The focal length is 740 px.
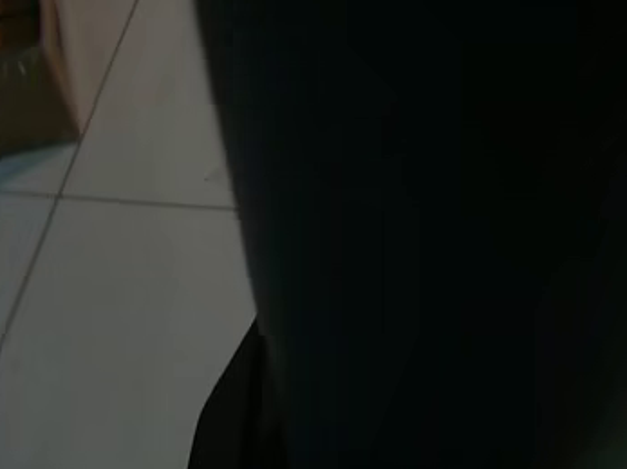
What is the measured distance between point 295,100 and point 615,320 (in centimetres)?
2.3

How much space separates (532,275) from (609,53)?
0.013 metres

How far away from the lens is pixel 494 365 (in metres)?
0.045

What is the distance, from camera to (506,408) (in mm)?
48

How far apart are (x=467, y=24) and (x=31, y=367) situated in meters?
0.921

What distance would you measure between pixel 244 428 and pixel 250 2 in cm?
5.2

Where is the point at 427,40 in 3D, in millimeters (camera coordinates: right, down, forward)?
(6, -10, 36)

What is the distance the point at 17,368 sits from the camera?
876 millimetres

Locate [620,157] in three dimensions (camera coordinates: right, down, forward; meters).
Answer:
(0.016, -0.004, 0.037)

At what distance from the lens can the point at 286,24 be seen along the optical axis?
0.038m

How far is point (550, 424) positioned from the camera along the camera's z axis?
4.9 centimetres

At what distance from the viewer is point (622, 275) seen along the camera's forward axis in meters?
0.040

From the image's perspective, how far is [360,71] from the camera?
0.123 ft

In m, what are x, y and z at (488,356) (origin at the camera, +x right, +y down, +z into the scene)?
(0.011, 0.007, 0.045)

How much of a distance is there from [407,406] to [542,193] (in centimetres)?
1.9

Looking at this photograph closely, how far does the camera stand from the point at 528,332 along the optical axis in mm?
43

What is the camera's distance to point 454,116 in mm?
37
